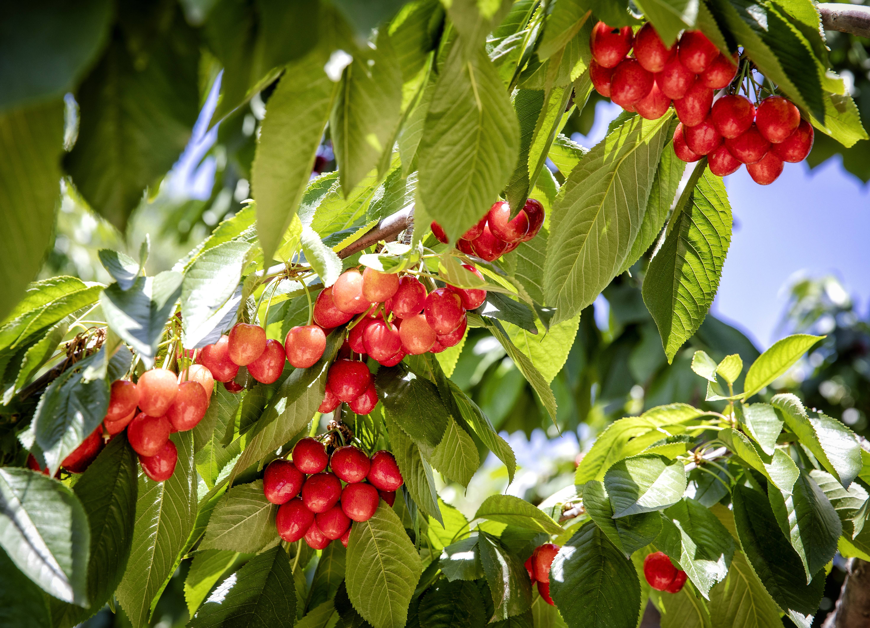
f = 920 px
(1) To pick up the green leaf at (599, 215), how wide is it across?
Options: 93 mm | 180 mm | 350 mm | 48 mm
Solution: 48 mm
(2) From where this photo was taken, how far away is the green leaf at (599, 215)?
Options: 509 mm | 273 mm
Solution: 509 mm
(3) I'd like the distance from the camera to the bunch of red cherries hanging at (695, 100).
Options: 442 mm | 271 mm
Solution: 442 mm
(4) What distance is the red cherry at (188, 406) from the camera at?
Options: 440 mm | 220 mm
Solution: 440 mm
